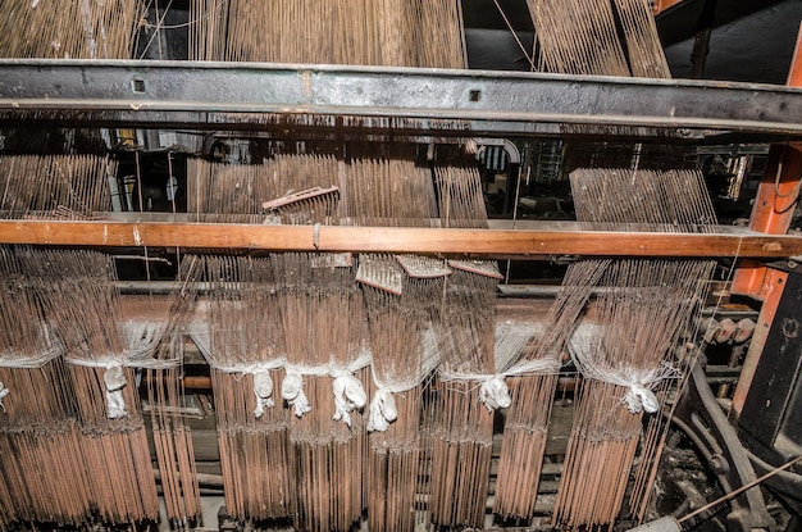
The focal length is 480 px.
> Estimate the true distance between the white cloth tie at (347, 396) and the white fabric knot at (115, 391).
Measured in 3D, the distance from the white cloth tie at (347, 396) to the white fabric knot at (115, 391) is 0.475m.
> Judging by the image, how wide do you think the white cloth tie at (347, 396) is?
A grasp on the white cloth tie at (347, 396) requires a jaw opening of about 0.063m.
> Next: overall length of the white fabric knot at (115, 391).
The length of the white fabric knot at (115, 391) is about 0.111m.
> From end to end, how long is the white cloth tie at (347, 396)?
The object referred to as the white cloth tie at (347, 396) is roughly 0.099m long.
